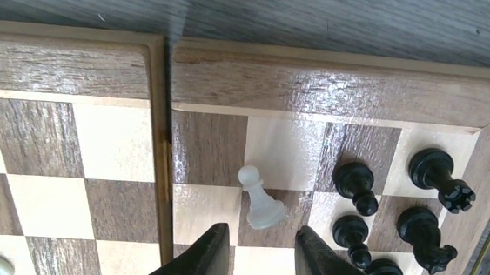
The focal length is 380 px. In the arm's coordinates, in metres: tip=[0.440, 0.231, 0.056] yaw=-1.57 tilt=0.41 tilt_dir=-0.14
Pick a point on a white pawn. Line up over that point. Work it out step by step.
White pawn: at (267, 210)
Where the gripper would land: (258, 221)
Offset right in the image ≈ 0.003 m
Offset up in the image ≈ 0.005 m
Image right, in the arm's axes = (cos(yaw), sin(yaw)) = (cos(-1.57), sin(-1.57)) = (0.001, -1.000)
Image up, in the arm's axes = (-sin(yaw), cos(yaw)) = (1.000, 0.001)
Move = offset right × image right + offset up × image up = 0.003 × (0.001, -1.000) + 0.005 × (1.000, 0.001) = (0.005, -0.003) m
Target = tip + move = (0.440, 0.231) + (0.005, -0.003) = (0.445, 0.228) m
Length of the move = √(0.005² + (-0.003)²) = 0.006 m
Lined up already (within 0.02 m)? 0.006 < 0.02, so yes
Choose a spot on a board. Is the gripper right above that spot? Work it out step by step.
Board: at (288, 110)
Where the gripper would land: (258, 221)
Offset right in the image ≈ 0.011 m
Offset up in the image ≈ 0.044 m
Image right, in the arm's axes = (cos(yaw), sin(yaw)) = (cos(-1.57), sin(-1.57)) = (0.001, -1.000)
Image up, in the arm's axes = (-sin(yaw), cos(yaw)) = (1.000, 0.001)
Move = offset right × image right + offset up × image up = 0.011 × (0.001, -1.000) + 0.044 × (1.000, 0.001) = (0.044, -0.011) m
Target = tip + move = (0.440, 0.231) + (0.044, -0.011) = (0.484, 0.220) m
Length of the move = √(0.044² + (-0.011)²) = 0.045 m
Lined up (within 0.02 m)? 0.045 ≥ 0.02, so no
